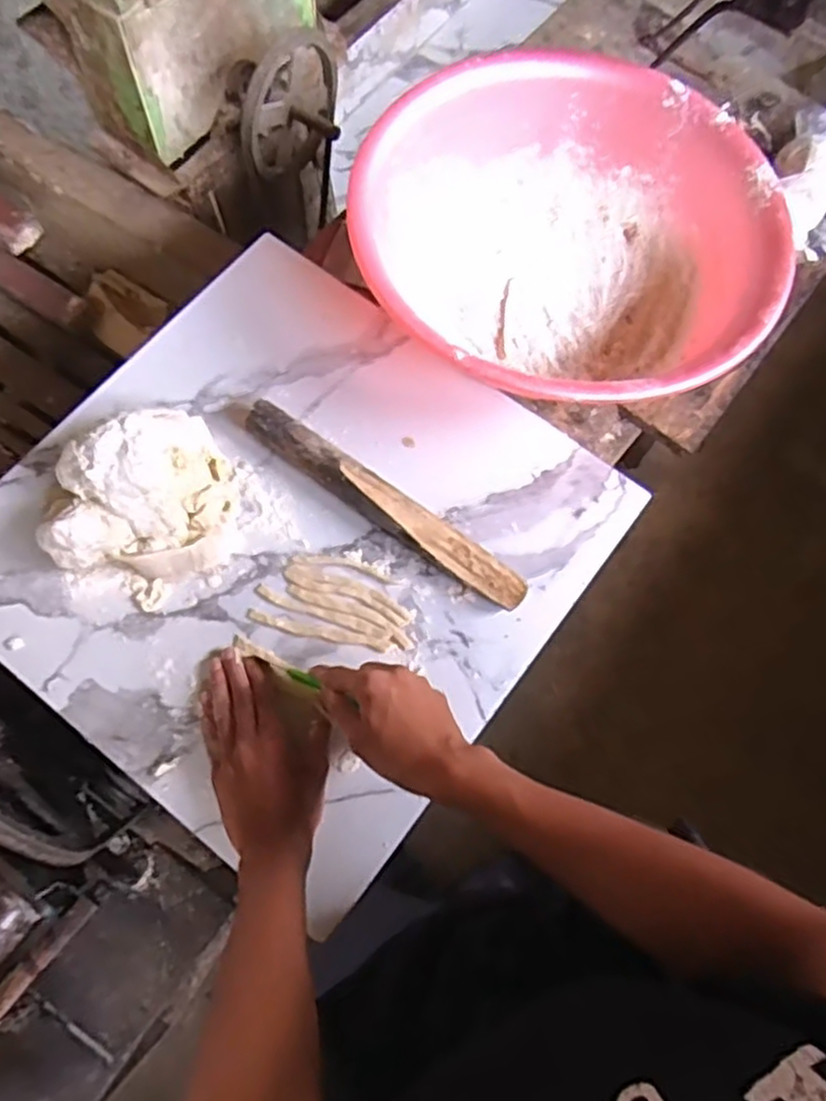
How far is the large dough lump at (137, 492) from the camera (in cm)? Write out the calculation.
Edges: (43, 518), (235, 518)
Actual span ≈ 17.1 cm
Span in the image = 235 − 43 = 192 px
Focal length ≈ 740 px
Depth = focal length × actual span ÷ span in the image = 740 × 17.1 ÷ 192 = 65.9 cm
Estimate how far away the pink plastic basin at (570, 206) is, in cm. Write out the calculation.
Edges: (347, 231), (793, 231)
Actual span ≈ 45.4 cm
Span in the image = 793 − 347 = 446 px
Depth = focal length × actual span ÷ span in the image = 740 × 45.4 ÷ 446 = 75.3 cm
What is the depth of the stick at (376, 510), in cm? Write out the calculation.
Edges: (248, 412), (522, 599)
Actual span ≈ 30.7 cm
Span in the image = √((522 − 248)² + (599 − 412)²) = 332 px
Depth = focal length × actual span ÷ span in the image = 740 × 30.7 ÷ 332 = 68.4 cm
